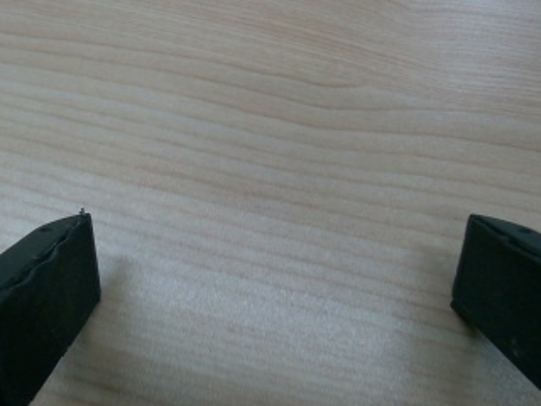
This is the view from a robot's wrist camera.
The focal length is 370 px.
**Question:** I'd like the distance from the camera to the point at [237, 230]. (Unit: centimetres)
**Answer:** It's 10.9cm away.

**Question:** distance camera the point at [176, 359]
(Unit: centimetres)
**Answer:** Approximately 9.5cm.

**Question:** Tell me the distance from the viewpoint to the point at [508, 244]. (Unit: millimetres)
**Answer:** 75mm or so.

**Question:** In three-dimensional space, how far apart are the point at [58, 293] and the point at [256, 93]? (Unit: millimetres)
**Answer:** Looks like 89mm.

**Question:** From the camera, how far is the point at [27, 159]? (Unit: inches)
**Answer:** It's 4.4in away.

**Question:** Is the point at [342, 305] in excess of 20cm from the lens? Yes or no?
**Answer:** no

